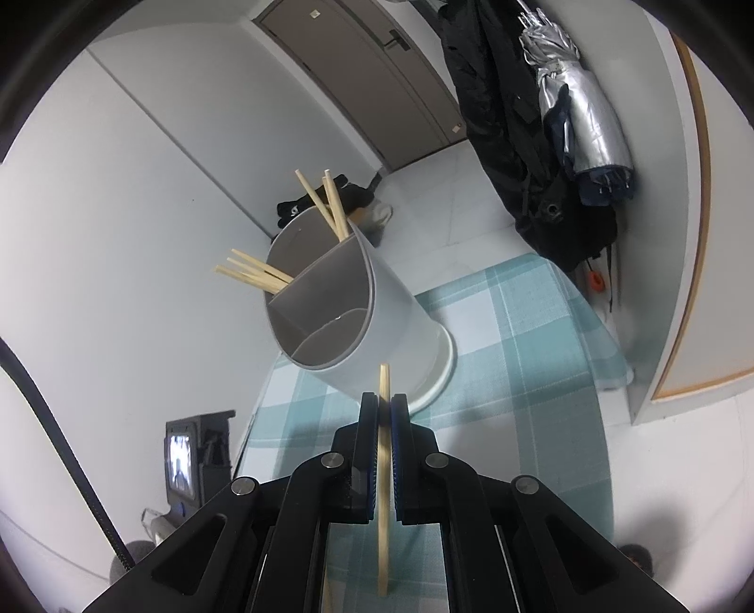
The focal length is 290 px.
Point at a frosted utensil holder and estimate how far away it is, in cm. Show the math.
Location: (347, 316)
Edge pixels: (299, 366), (397, 279)
Size in pixels = √((397 - 299)² + (366 - 279)²) = 131 px
True size ≈ 10.1 cm
Distance = focal length · true size / size in pixels = 290 · 10.1 / 131 = 22.4 cm
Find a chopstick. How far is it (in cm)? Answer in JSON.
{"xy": [318, 203], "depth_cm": 21.3}
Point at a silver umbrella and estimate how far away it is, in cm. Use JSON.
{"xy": [593, 126], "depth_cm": 16.5}
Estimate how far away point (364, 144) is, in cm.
211.6
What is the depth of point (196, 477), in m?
0.137
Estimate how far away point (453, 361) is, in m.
0.267
